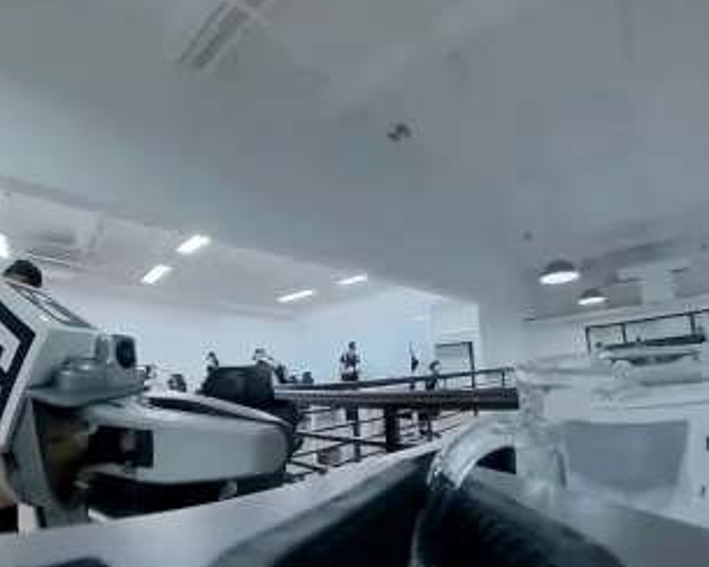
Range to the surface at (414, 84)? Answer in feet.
Approx. 9.0 feet
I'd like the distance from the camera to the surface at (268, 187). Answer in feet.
Approx. 9.4 feet
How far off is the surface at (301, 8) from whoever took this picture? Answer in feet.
Approx. 7.0 feet
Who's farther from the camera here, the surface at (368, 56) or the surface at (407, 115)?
The surface at (407, 115)
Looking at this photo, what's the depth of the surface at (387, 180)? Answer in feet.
Approx. 11.7 feet
